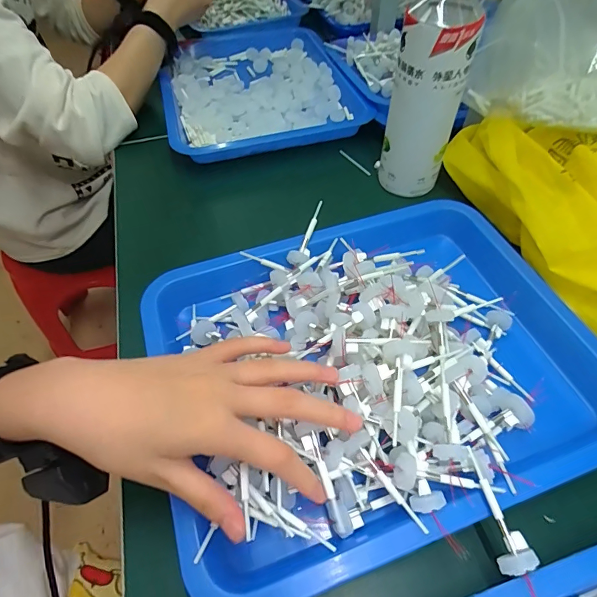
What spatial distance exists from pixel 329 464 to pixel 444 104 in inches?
13.20

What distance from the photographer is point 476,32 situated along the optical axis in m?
0.34

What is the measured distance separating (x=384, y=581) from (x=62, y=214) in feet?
2.35

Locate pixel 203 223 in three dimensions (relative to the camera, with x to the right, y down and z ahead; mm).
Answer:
(-122, -97, 526)

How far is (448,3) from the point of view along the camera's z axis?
0.35 meters

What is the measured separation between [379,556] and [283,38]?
758mm

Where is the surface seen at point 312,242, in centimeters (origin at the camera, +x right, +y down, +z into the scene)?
(1.3, -5.3, 38.7)

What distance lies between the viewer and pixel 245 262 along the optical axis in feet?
1.23

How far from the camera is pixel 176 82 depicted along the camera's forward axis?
1.925 feet

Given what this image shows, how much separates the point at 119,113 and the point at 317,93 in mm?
275

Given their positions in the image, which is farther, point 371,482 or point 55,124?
point 55,124

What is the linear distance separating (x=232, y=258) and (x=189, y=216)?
173mm

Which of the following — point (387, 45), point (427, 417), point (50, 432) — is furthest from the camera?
point (387, 45)

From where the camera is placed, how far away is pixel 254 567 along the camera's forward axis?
0.838 feet

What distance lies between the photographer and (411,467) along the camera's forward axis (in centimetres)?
24.5

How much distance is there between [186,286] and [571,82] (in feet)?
1.37

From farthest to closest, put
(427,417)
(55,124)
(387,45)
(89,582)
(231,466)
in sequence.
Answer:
1. (387,45)
2. (55,124)
3. (89,582)
4. (427,417)
5. (231,466)

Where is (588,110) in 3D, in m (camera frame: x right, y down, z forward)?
(0.255, -0.165, 0.359)

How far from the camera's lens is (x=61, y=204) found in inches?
27.81

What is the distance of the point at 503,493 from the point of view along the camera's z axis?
0.818 feet

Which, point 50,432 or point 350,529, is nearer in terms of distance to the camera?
point 50,432

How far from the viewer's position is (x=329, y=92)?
0.60 m
